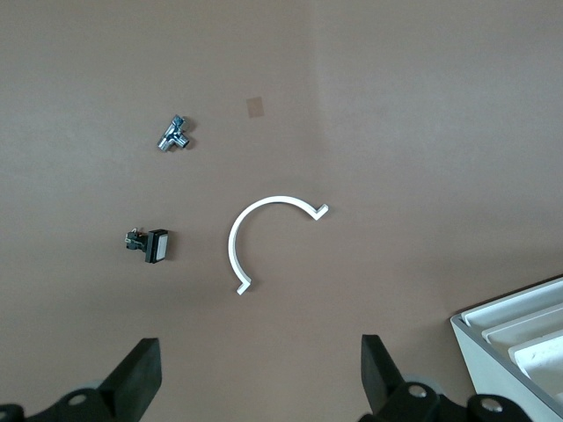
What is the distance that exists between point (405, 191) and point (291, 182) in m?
0.182

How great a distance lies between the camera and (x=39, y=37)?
1.705 feet

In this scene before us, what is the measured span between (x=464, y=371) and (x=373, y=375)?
0.569 meters

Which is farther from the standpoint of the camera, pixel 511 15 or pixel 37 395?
pixel 37 395

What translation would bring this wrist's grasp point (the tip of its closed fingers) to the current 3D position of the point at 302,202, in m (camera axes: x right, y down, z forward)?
(0.038, -0.081, 0.370)

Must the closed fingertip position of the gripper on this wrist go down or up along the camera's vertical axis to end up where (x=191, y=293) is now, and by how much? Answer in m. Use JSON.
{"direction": "down", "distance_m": 0.068}

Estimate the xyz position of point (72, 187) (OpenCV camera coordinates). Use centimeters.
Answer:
(-34.2, -4.4, 54.7)

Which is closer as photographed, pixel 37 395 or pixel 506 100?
pixel 506 100

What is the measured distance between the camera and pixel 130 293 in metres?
0.568

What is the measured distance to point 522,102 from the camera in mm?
527

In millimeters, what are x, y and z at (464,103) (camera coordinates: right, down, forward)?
(280, -174, 528)

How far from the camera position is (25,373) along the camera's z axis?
1.918ft

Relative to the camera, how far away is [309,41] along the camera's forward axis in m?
0.518

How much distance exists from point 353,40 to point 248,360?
0.544 metres

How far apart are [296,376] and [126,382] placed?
0.522 m

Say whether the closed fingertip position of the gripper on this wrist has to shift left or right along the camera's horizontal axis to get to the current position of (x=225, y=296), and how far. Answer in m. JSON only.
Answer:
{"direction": "left", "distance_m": 0.087}

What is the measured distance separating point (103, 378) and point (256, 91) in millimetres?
549

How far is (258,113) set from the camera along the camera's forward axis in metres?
0.532

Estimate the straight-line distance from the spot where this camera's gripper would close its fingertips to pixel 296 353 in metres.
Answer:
0.452

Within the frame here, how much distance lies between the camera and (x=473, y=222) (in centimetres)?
55.0

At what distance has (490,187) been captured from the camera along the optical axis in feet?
1.782

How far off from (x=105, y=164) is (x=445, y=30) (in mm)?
570

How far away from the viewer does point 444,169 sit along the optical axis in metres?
0.540

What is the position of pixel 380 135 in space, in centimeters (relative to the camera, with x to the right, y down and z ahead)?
(15.1, -12.4, 53.4)

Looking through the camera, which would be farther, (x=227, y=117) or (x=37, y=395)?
(x=37, y=395)
